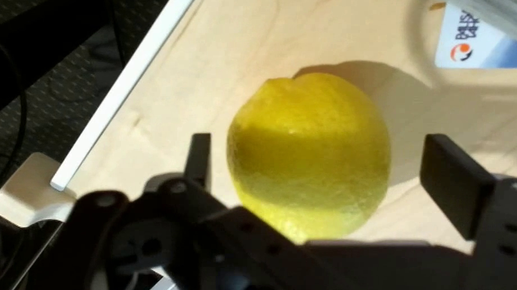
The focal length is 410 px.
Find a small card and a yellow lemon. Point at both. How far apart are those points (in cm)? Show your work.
Small card: pixel (476, 46), depth ≈ 18.1 cm
Yellow lemon: pixel (308, 141), depth ≈ 15.4 cm
Difference across the image ≈ 8.7 cm
Depth difference = 18.1 - 15.4 = 2.7 cm
Total distance = √(difference across the image² + depth difference²) = √(8.7² + 2.7²) = 9.1 cm
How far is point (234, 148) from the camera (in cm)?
16.9
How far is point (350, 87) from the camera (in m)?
0.167
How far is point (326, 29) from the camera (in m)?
0.184
